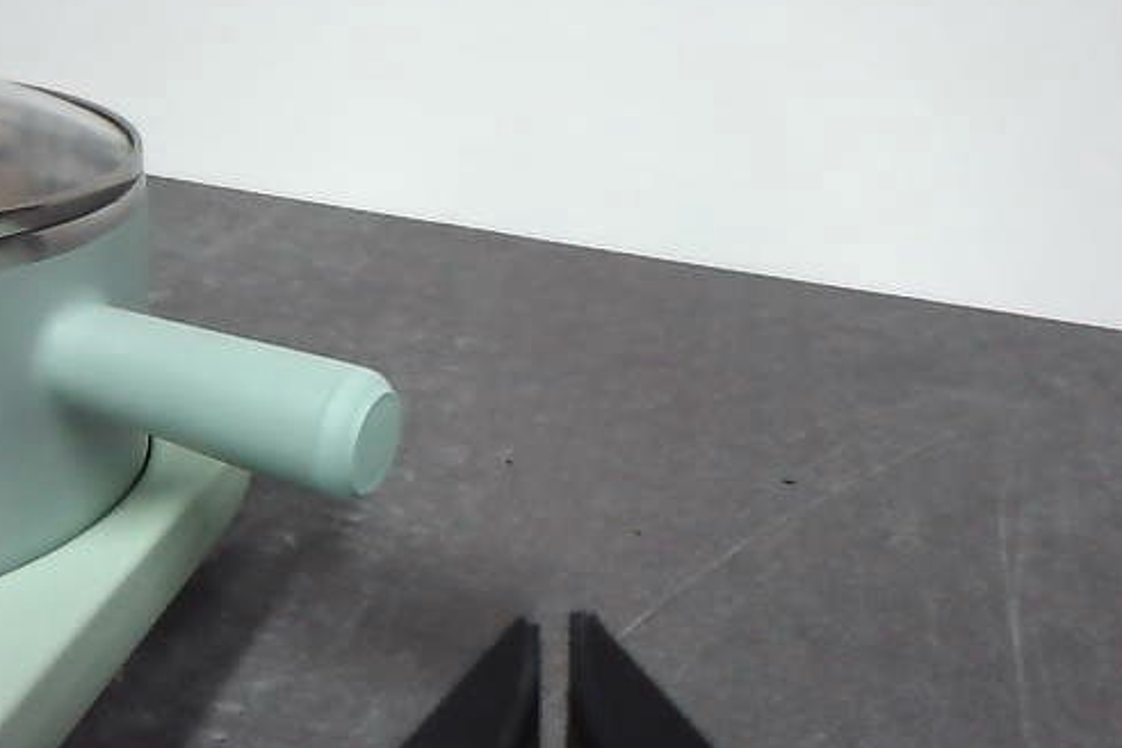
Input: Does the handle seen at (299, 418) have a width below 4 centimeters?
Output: Yes.
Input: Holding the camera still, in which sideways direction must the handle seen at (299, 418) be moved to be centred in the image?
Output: Right.
